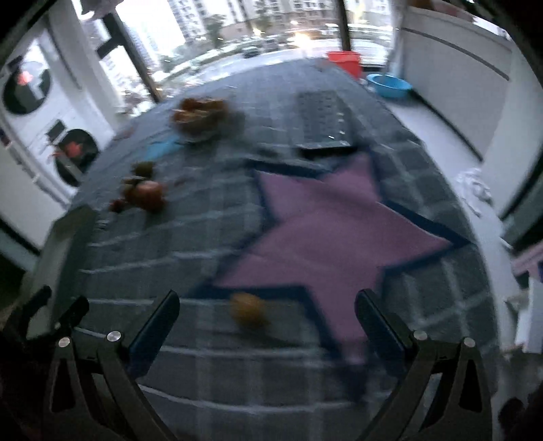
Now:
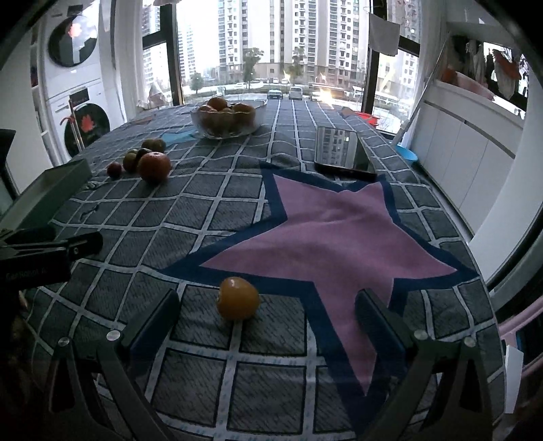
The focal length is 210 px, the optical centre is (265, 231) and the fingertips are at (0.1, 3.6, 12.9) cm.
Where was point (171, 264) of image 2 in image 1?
[190, 290]
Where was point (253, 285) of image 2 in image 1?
[259, 296]
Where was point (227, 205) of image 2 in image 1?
[224, 220]
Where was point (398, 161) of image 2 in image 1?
[384, 116]
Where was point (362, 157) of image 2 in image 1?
[345, 123]
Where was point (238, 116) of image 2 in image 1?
[212, 116]
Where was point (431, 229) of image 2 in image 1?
[422, 195]
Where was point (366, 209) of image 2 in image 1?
[352, 192]
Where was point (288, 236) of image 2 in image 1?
[282, 241]
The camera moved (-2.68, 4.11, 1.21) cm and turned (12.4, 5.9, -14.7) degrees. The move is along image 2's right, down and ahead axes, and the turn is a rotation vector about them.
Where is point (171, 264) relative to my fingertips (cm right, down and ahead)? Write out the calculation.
Same point in image 1: (190, 290)
Lens distortion: small
With the camera's turn undone = (190, 290) rotated by (-12.4, -5.9, 14.7) degrees = (137, 319)
Shift in y = 319 − 264 = 55 px
Pixels from centre = 319 − 231 = 88 px
Depth = (focal length × move down − pixels from centre × move ahead) ÷ shift = (210 × 4.11 − 88 × 1.21) ÷ 55 = (863.1 − 106.48) ÷ 55 = 756.62 ÷ 55 = 13.8 cm
Right of the camera ≈ -6.8 cm
Down from the camera ≈ 2.3 cm
Offset = (right, down, depth) − fingertips = (-6.8, 2.3, 13.8) − (0.1, 3.6, 12.9) = (-6.9, -1.3, 0.9) cm
Between the fingers? no
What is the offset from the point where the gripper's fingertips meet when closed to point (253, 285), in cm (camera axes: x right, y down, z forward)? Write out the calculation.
Same point in image 1: (259, 296)
Lens distortion: small
With the camera's turn undone = (259, 296) rotated by (-12.4, -5.9, 14.7) degrees = (211, 344)
Shift in y = 344 − 285 = 59 px
Pixels from centre = 344 − 231 = 113 px
Depth = (focal length × move down − pixels from centre × move ahead) ÷ shift = (210 × 4.11 − 113 × 1.21) ÷ 59 = (863.1 − 136.73) ÷ 59 = 726.37 ÷ 59 = 12.3 cm
Right of the camera = (x − centre x) × depth ÷ focal length = (253 − 265) × 12.3 ÷ 210 = -0.7 cm
Down from the camera = (y − centre y) × depth ÷ focal length = (285 − 231) × 12.3 ÷ 210 = 3.2 cm
Offset = (right, down, depth) − fingertips = (-0.7, 3.2, 12.3) − (0.1, 3.6, 12.9) = (-0.8, -0.4, -0.6) cm
Between the fingers? yes
